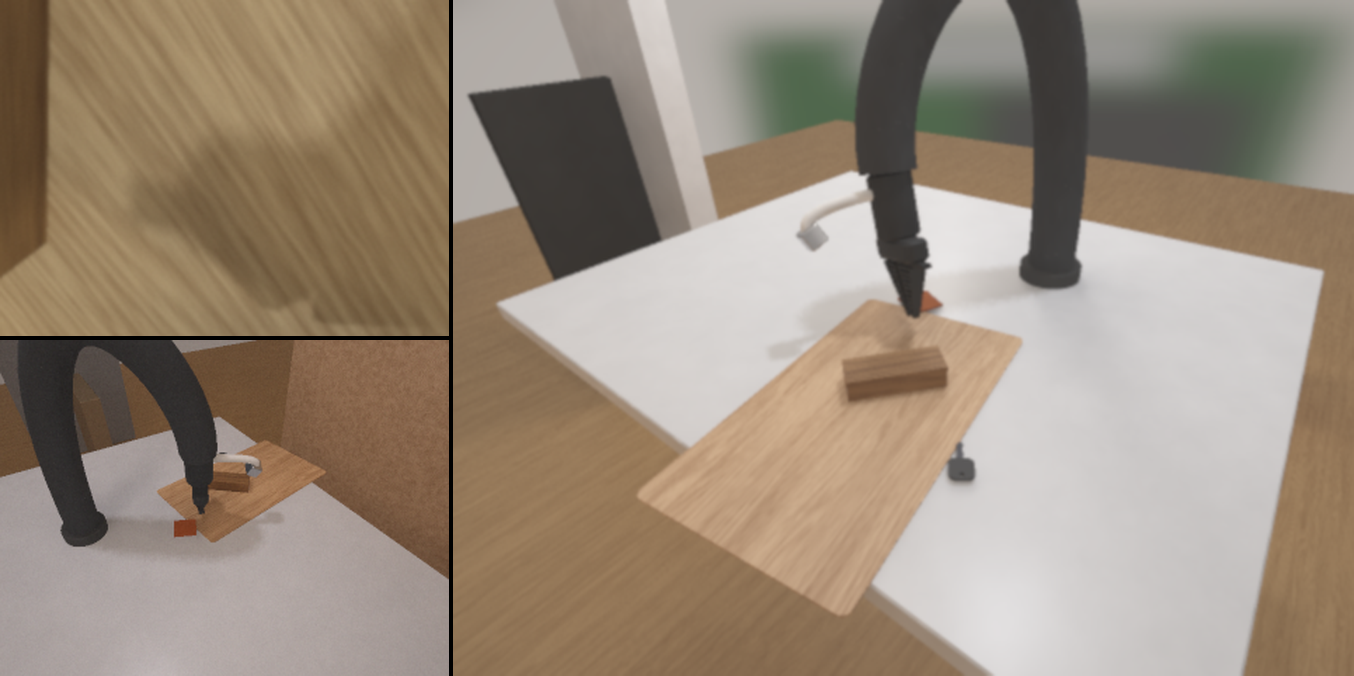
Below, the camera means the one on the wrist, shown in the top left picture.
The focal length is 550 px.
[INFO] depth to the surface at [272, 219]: 14cm
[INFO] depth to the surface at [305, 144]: 13cm
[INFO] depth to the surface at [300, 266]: 15cm
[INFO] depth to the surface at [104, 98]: 15cm
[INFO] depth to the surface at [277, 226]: 15cm
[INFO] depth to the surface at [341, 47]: 12cm
